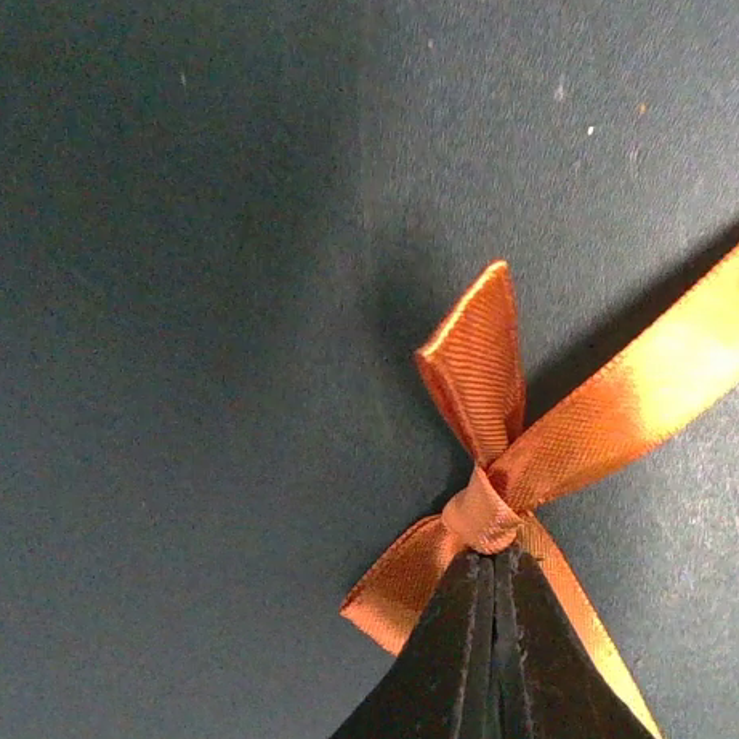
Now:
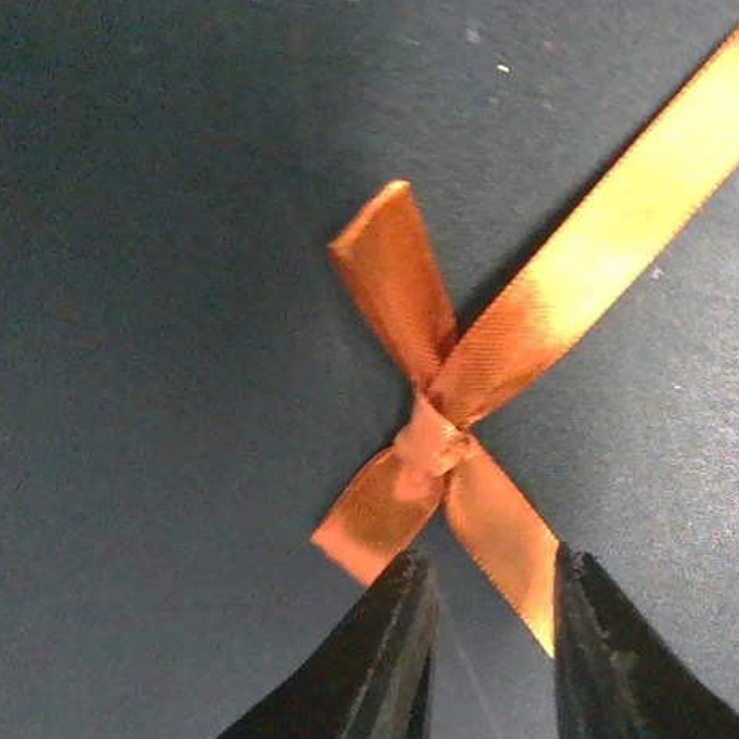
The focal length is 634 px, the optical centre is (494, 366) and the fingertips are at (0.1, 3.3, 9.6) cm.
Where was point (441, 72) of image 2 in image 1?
[522, 129]
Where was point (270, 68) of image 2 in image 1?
[331, 110]
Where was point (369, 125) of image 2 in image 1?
[437, 181]
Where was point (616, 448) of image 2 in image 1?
[678, 546]
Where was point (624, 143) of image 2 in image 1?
[732, 227]
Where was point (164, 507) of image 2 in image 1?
[173, 570]
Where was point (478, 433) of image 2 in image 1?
[537, 516]
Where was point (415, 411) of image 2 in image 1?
[469, 489]
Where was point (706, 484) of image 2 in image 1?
out of view
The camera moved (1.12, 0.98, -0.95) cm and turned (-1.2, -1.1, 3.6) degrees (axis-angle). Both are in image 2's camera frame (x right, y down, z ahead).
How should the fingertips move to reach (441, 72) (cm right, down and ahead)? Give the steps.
In image 1: (522, 129)
Lens distortion: small
With the camera's turn undone = (522, 129) rotated by (1.2, 1.1, -3.6) degrees = (519, 112)
Shift in x = 519 - 441 = 78 px
Pixels from centre = 519 - 494 = 25 px
Depth = (focal length * move right - pixels from centre * move ahead) / shift = (634 * 1.12 - 25 * (-0.95)) / 78 = (710.08 - (-23.75)) / 78 = 733.83 / 78 = 9.4 cm
Right of the camera = (x - centre x) * depth / focal length = (441 - 494) * 9.4 / 634 = -0.8 cm
Down from the camera = (y - centre y) * depth / focal length = (72 - 366) * 9.4 / 634 = -4.4 cm
From the fingertips = (right, down, depth) - fingertips = (-0.8, -4.4, 9.4) - (0.1, 3.3, 9.6) = (-0.9, -7.7, -0.2) cm
Between the fingers? no
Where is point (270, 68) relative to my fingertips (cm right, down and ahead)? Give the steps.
In image 1: (331, 110)
Lens distortion: small
With the camera's turn undone = (331, 110) rotated by (1.2, 1.1, -3.6) degrees = (326, 106)
Shift in x = 326 - 270 = 56 px
Pixels from centre = 326 - 494 = -168 px
Depth = (focal length * move right - pixels from centre * move ahead) / shift = (634 * 1.12 - (-168) * (-0.95)) / 56 = (710.08 - 159.6) / 56 = 550.48 / 56 = 9.8 cm
Right of the camera = (x - centre x) * depth / focal length = (270 - 494) * 9.8 / 634 = -3.5 cm
Down from the camera = (y - centre y) * depth / focal length = (68 - 366) * 9.8 / 634 = -4.6 cm
From the fingertips = (right, down, depth) - fingertips = (-3.5, -4.6, 9.8) - (0.1, 3.3, 9.6) = (-3.6, -7.9, 0.2) cm
Between the fingers? no
